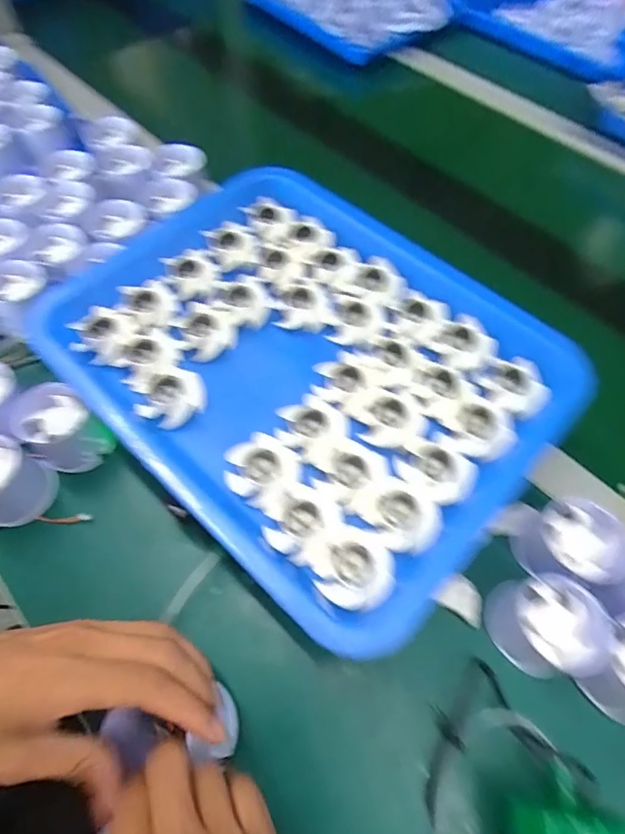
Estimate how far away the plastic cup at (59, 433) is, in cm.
36.0
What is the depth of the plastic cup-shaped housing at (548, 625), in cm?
29.8
